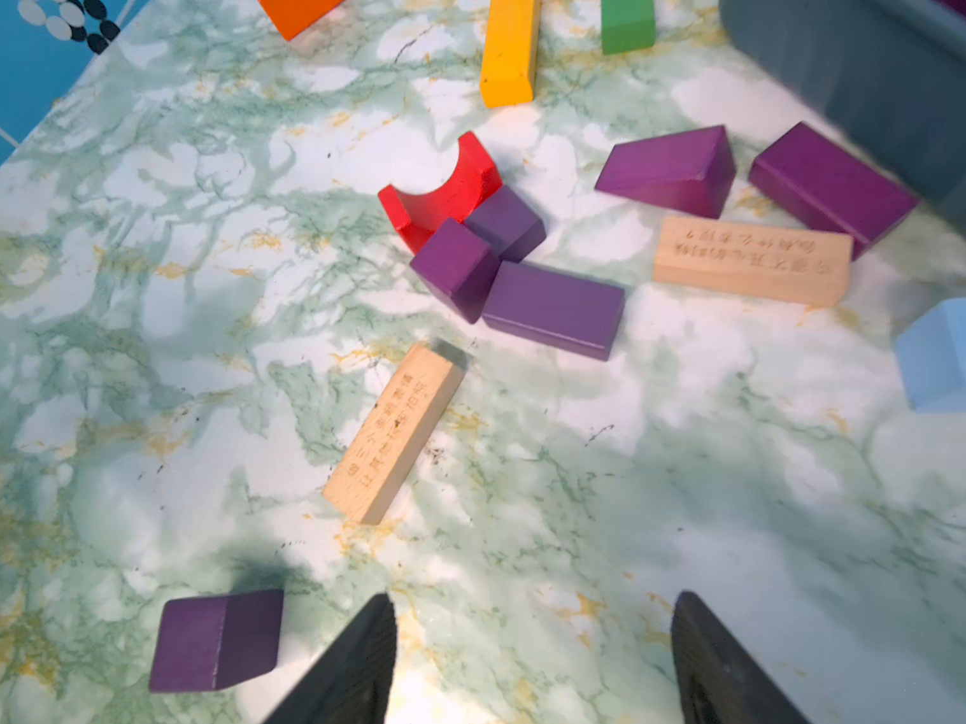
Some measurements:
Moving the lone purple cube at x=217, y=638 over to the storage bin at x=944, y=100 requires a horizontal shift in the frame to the right.
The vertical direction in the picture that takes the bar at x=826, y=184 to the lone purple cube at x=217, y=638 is down.
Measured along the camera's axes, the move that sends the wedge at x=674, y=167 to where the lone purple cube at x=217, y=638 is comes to 189 millimetres to the left, 185 millimetres down and 36 millimetres back.
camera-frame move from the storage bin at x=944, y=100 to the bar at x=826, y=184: 15 millimetres to the left, 13 millimetres down and 38 millimetres forward
